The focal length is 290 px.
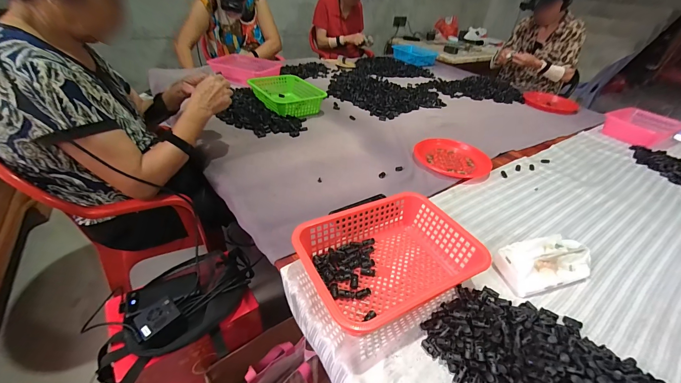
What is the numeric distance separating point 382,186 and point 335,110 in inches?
19.23

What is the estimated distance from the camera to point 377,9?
2.415 m

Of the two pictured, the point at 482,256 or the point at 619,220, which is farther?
the point at 619,220

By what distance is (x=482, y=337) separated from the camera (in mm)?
434

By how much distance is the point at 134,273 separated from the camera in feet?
2.607

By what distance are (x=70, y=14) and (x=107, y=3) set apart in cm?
7.1

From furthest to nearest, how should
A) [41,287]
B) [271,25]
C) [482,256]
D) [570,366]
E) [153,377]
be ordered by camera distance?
[271,25] → [41,287] → [153,377] → [482,256] → [570,366]

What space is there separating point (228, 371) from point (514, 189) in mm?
907

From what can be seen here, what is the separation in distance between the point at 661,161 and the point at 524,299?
0.907 meters

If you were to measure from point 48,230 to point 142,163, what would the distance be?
0.901 metres

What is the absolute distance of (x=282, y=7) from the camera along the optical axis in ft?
7.031

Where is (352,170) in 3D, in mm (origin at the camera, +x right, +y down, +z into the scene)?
(34, -59, 812)

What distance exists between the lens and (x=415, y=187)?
763mm

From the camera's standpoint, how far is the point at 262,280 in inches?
42.43

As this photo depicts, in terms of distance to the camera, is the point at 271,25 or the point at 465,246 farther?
the point at 271,25

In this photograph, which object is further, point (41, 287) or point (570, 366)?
point (41, 287)

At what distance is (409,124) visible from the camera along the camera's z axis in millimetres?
1083

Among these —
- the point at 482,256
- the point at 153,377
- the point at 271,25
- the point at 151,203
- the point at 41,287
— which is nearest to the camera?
the point at 482,256

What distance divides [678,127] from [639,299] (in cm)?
105.6

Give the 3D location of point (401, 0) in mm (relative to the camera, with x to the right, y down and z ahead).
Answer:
(512, -1600, 2444)

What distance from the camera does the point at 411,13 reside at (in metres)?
2.505

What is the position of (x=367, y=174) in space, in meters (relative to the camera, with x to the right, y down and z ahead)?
(0.073, -0.046, 0.800)

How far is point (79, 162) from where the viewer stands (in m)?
0.606
